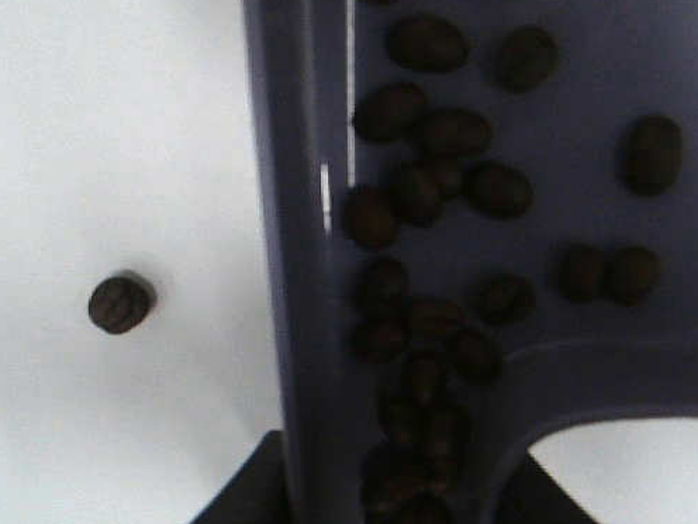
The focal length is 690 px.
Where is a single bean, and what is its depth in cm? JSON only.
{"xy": [120, 303], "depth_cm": 12.0}
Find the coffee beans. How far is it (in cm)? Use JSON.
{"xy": [418, 358], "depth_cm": 11.8}
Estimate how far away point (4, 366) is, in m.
0.13
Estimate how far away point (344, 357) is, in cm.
11.9
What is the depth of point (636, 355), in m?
0.12
